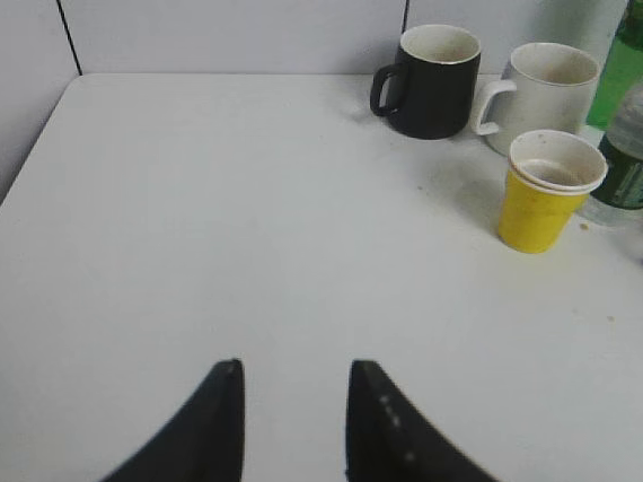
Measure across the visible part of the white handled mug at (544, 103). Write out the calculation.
Physical size ≈ 9.2 cm
Edge pixels: (504, 70), (577, 131)
Apparent size = √((577 - 504)² + (131 - 70)²) = 95 px
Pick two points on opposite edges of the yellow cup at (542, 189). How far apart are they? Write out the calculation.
Physical size ≈ 6.2 cm
Edge pixels: (510, 164), (572, 212)
Apparent size = √((572 - 510)² + (212 - 164)²) = 78 px
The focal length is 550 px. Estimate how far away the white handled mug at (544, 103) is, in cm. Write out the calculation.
Distance from the camera = focal length · physical size / apparent size = 550 · 9.2 / 95 = 53.3 cm
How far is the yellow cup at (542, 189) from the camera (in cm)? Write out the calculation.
Distance from the camera = focal length · physical size / apparent size = 550 · 6.2 / 78 = 43.7 cm
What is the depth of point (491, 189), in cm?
53.3
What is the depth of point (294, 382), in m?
0.392
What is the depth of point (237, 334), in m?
0.421
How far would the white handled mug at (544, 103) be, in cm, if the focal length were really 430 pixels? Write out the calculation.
Distance from the camera = focal length · physical size / apparent size = 430 · 9.2 / 95 = 41.6 cm
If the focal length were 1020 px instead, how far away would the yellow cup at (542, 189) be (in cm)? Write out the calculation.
Distance from the camera = focal length · physical size / apparent size = 1020 · 6.2 / 78 = 81.1 cm
